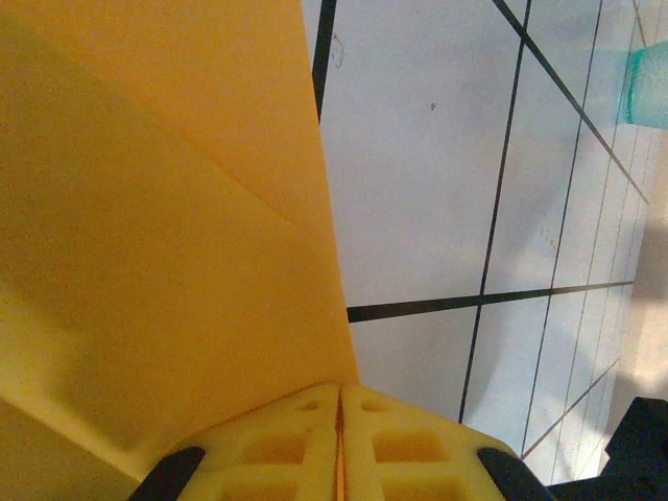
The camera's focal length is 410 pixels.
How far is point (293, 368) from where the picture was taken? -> 3.2 inches
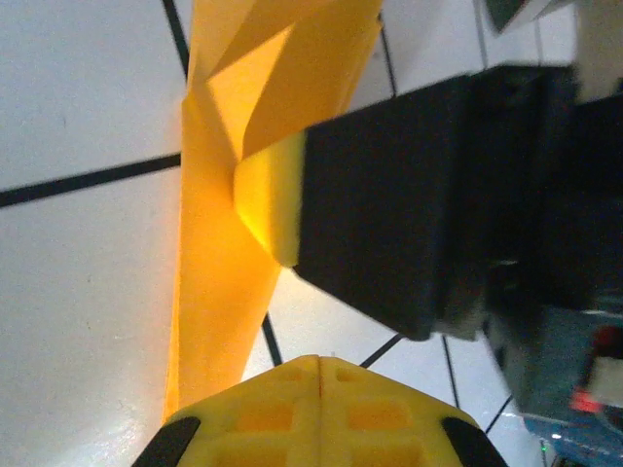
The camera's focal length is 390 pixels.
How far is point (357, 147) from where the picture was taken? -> 3.2 inches
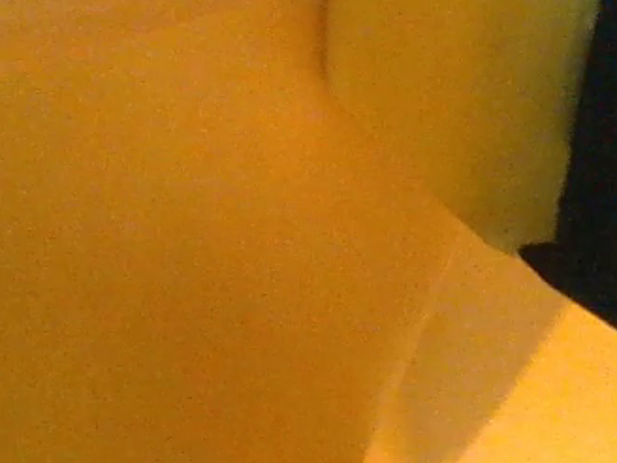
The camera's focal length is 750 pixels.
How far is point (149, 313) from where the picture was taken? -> 3.2 inches
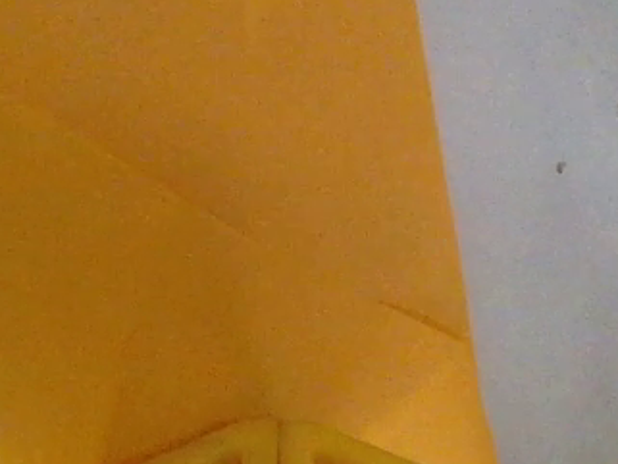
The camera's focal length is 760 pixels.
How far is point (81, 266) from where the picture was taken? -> 2.7 inches
